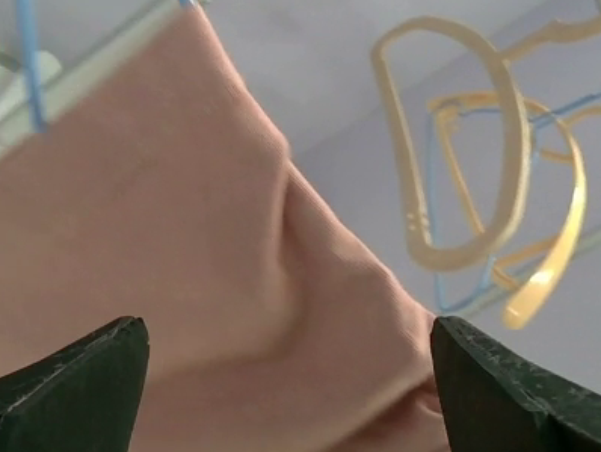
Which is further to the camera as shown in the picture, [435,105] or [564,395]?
[435,105]

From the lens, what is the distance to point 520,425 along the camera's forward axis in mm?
86

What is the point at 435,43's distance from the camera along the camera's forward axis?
2.856ft

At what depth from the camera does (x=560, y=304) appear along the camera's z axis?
0.745 meters

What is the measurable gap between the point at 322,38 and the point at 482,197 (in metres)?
0.317

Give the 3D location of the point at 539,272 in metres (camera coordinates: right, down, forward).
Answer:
(0.172, 0.034, 0.418)

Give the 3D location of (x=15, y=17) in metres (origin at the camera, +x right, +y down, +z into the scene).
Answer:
(-0.290, -0.212, 0.617)

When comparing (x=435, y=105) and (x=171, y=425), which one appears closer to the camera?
(x=171, y=425)

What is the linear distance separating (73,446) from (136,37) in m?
0.393

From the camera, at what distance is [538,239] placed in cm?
77.4

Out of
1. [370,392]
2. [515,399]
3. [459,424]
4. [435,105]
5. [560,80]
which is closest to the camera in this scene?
[515,399]

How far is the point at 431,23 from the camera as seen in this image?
1.994 feet

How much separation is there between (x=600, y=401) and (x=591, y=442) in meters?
0.024

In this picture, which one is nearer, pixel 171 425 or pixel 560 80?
pixel 171 425

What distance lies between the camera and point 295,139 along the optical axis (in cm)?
97.8

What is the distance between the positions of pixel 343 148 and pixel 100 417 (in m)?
0.896

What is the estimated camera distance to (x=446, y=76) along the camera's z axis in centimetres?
91.7

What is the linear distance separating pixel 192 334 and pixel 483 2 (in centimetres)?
78.3

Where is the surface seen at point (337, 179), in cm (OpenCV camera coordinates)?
(6.1, -7.6, 98.1)

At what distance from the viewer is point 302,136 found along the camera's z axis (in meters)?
0.978

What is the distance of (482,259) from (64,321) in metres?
0.261

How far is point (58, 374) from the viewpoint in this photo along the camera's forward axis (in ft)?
0.331

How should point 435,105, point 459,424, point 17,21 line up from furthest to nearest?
point 435,105
point 17,21
point 459,424
